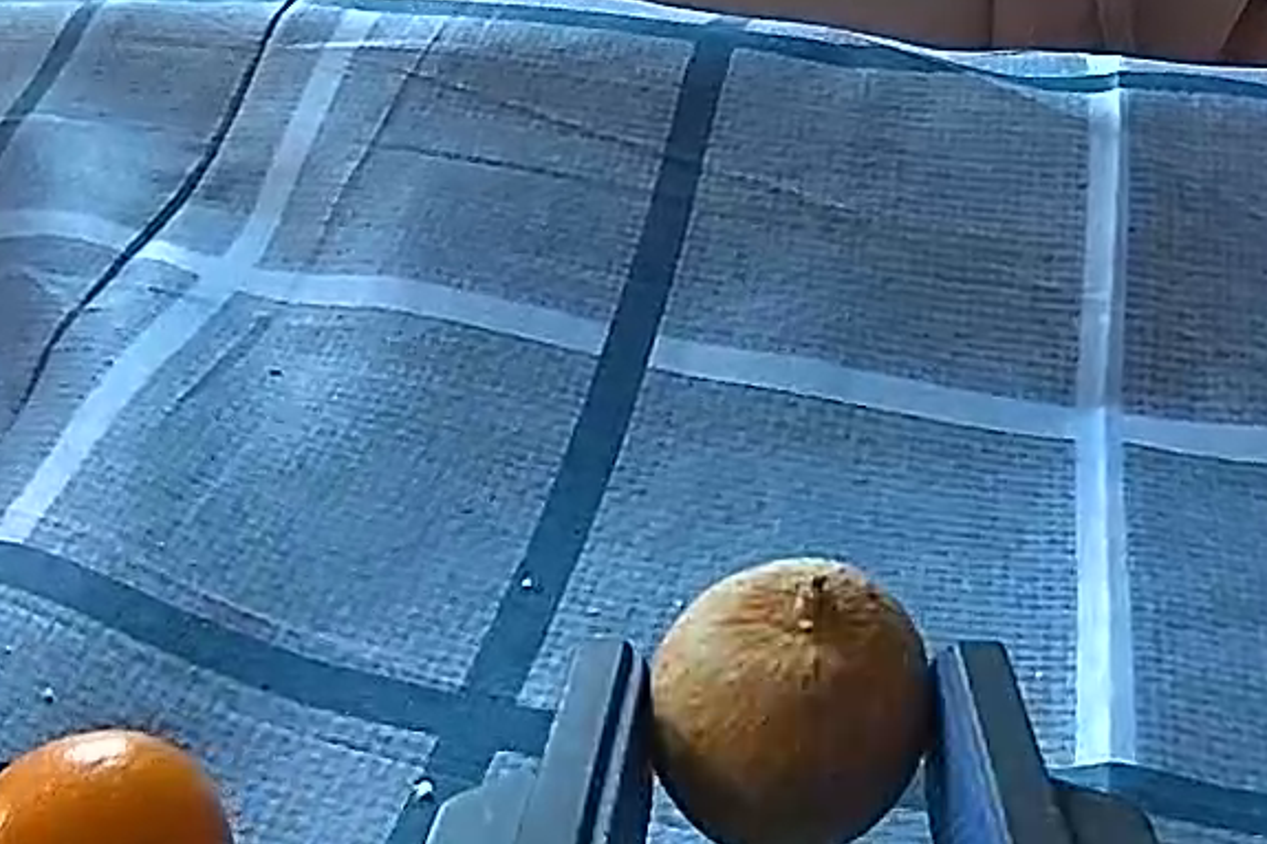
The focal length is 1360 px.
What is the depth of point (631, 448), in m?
0.277
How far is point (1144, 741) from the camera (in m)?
0.208
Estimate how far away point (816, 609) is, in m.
0.112
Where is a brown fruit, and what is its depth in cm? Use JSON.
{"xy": [789, 734], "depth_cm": 10.5}
